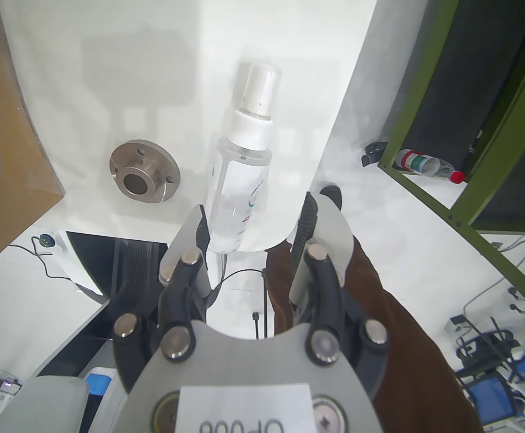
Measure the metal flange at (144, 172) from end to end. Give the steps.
Real size: about 5.4 cm
Edges: (129, 141), (160, 202)
Apparent size = sqrt((160 - 129)^2 + (202 - 141)^2) = 68 px
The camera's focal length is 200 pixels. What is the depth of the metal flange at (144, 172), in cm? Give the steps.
Depth = focal length * real size / apparent size = 200 * 5.4 / 68 = 15.9 cm
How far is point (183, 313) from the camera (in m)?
0.07
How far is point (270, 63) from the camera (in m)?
0.12
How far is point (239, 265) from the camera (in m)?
1.16
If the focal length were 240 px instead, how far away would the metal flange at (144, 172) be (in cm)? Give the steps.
Depth = focal length * real size / apparent size = 240 * 5.4 / 68 = 19.1 cm
